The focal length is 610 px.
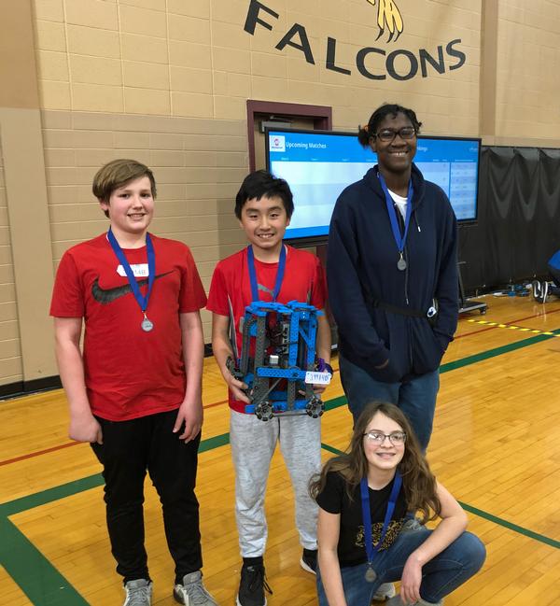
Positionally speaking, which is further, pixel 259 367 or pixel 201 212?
pixel 201 212

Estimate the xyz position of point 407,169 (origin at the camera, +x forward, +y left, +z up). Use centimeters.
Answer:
(182, -38, 40)

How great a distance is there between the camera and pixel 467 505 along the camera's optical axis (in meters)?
2.61

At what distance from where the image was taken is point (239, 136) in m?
5.25

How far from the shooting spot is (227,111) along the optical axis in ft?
16.9

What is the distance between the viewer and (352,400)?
195cm

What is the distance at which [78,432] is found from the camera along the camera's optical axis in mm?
1736

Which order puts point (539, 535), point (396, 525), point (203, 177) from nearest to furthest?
1. point (396, 525)
2. point (539, 535)
3. point (203, 177)

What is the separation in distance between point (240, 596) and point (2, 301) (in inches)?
119

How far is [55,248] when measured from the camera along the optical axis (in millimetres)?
4387

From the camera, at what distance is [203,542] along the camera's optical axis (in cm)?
239

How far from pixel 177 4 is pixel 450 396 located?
11.8 ft

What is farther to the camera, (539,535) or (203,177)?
(203,177)

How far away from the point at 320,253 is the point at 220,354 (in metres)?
3.80

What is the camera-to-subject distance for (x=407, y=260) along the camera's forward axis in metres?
1.80

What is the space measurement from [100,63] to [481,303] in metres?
4.72

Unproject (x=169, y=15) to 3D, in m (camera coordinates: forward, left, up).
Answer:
(4.71, 0.86, 2.23)

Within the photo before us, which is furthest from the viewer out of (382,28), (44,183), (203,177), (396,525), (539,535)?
(382,28)

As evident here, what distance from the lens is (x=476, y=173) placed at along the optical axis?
6.81m

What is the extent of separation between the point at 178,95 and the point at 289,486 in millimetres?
3332

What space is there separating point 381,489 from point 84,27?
3956 millimetres

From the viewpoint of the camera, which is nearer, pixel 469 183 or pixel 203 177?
pixel 203 177

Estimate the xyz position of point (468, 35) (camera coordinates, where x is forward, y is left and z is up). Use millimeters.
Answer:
(7156, -2220, 3163)
